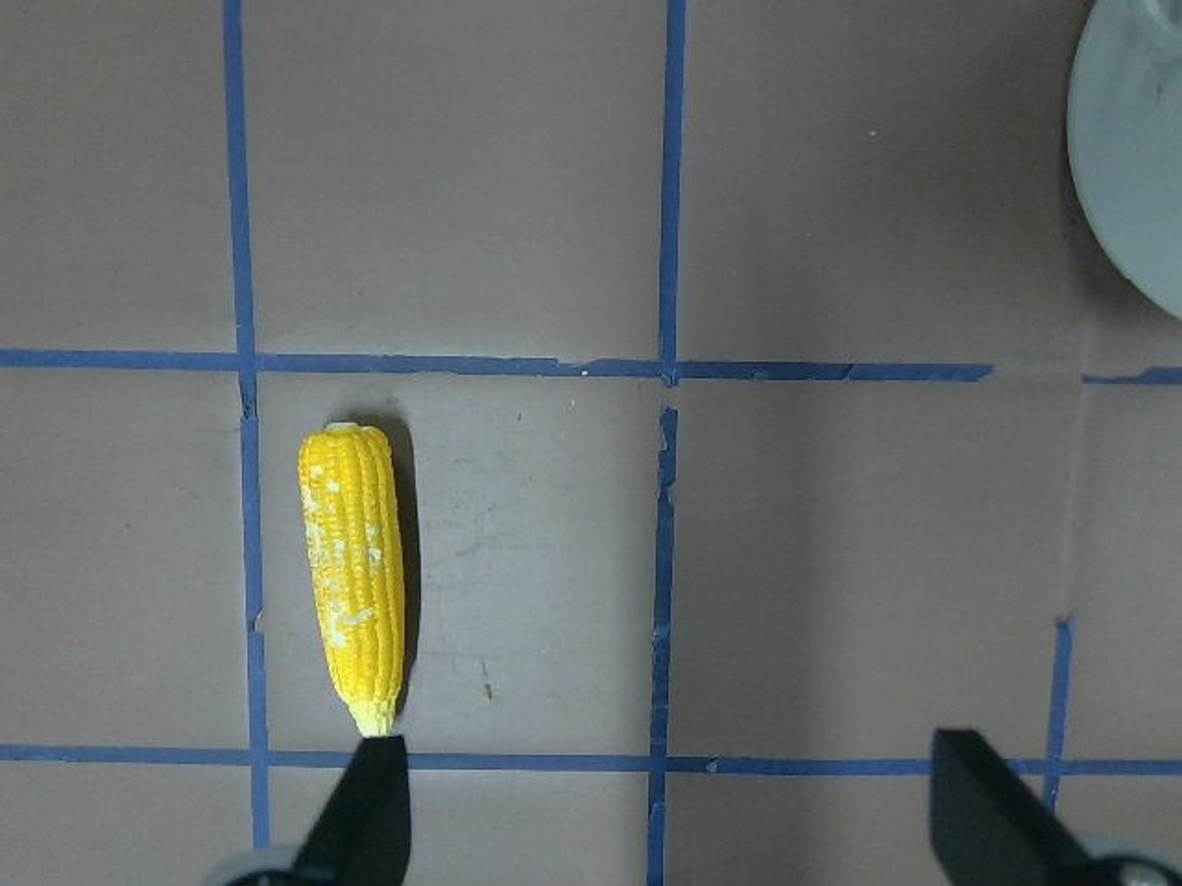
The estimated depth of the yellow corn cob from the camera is 45.0 cm.
